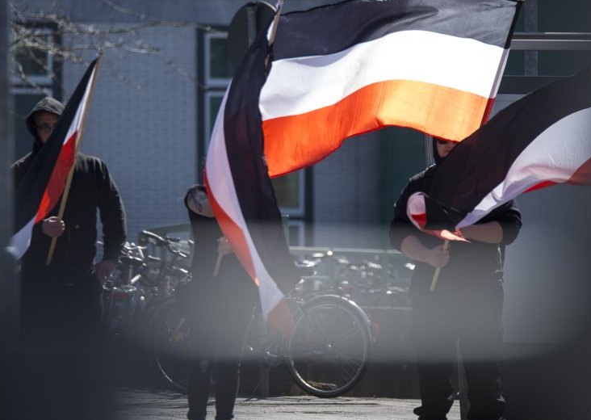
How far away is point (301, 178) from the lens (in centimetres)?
4188

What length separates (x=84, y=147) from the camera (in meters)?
40.0

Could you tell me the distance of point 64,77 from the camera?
4038cm

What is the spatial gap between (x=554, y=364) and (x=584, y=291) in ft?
1.51

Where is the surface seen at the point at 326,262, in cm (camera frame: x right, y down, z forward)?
(27, 47, 2948)

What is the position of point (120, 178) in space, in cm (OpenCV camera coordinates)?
(-214, -39, 4068)

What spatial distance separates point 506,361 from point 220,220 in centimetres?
375

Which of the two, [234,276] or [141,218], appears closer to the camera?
[234,276]

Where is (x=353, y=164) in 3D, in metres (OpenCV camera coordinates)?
(0.73, -0.57, 41.96)

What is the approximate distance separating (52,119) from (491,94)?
7.93 ft

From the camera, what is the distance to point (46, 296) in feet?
57.0

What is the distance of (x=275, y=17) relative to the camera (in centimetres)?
1703

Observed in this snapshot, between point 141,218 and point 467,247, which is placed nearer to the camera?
point 467,247

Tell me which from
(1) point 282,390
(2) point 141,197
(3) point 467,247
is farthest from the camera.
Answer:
(2) point 141,197

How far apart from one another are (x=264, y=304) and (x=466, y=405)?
4420mm

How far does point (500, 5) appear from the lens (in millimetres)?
18113

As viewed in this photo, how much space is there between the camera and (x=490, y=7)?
18.1 metres

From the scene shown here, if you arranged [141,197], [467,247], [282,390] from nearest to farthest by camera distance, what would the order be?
[467,247] → [282,390] → [141,197]

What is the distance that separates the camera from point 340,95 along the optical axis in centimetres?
1788

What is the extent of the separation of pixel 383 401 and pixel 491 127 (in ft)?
29.7

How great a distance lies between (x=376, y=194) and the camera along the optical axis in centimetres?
4190

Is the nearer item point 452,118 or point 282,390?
point 452,118

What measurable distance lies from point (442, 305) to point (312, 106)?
1.56m
